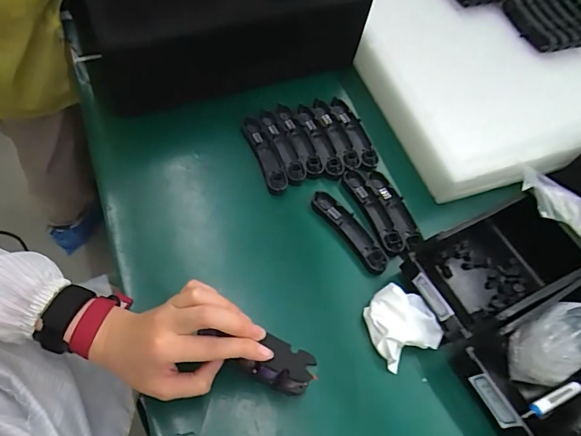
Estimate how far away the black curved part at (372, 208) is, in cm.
53.5
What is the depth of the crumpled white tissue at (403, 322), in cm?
46.6
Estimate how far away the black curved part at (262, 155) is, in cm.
57.5
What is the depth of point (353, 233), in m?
0.510
